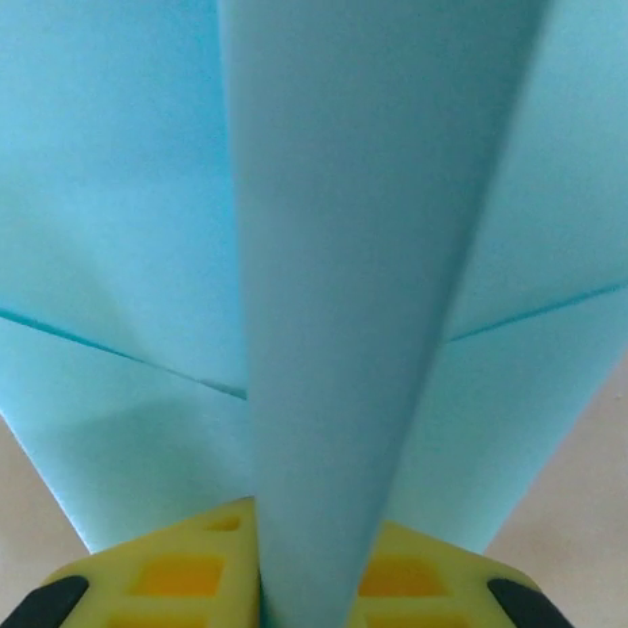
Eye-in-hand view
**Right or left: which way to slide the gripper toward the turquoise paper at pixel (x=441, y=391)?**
Right.

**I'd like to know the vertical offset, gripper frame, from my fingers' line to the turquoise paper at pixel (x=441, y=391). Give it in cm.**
Up by 2.6 cm.

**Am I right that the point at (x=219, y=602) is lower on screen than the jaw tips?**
Yes.

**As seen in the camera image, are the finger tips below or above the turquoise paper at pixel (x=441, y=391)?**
Below.

